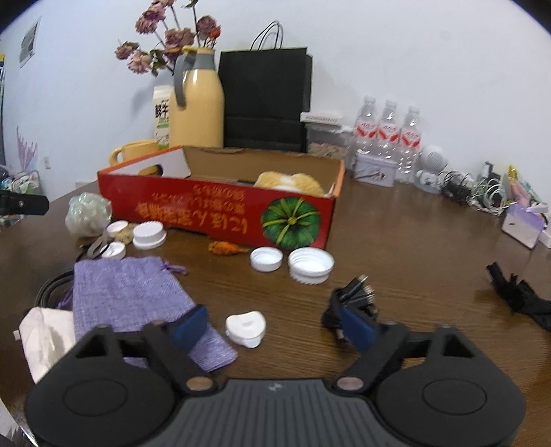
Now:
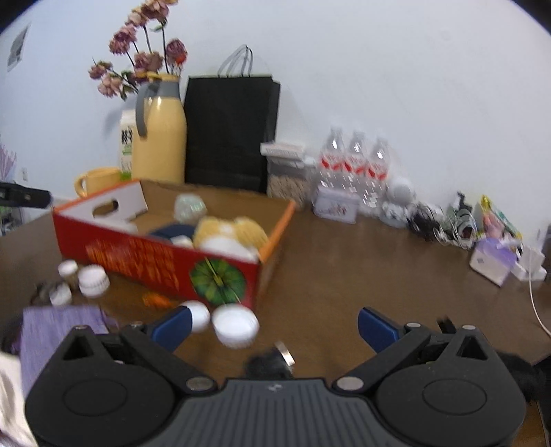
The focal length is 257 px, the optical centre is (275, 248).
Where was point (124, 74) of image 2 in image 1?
[153, 52]
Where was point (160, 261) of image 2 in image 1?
[229, 205]
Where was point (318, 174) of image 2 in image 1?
[355, 142]
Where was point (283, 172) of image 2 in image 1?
[323, 139]
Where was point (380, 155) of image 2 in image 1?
[412, 124]
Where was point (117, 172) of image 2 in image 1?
[155, 143]
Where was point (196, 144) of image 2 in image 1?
[233, 115]
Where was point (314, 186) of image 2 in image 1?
[352, 152]
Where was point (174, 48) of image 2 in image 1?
[205, 24]
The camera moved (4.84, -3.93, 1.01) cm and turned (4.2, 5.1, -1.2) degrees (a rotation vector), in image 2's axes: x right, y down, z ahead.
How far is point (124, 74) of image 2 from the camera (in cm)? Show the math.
In image 1: (153, 52)
Lens distortion: too large to triangulate
Estimated depth ≈ 52.5 cm
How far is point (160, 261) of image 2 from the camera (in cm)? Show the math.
In image 1: (229, 205)
Lens distortion: too large to triangulate
Estimated depth ≈ 24.7 cm
